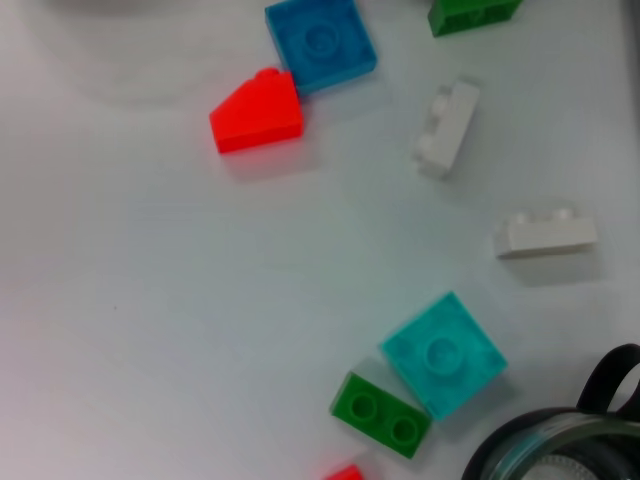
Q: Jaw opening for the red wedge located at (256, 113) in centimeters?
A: About 3.2 cm across.
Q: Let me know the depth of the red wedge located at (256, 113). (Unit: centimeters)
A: I'd estimate 21.9 cm.
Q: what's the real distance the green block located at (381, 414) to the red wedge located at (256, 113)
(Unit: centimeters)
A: ~11.5 cm
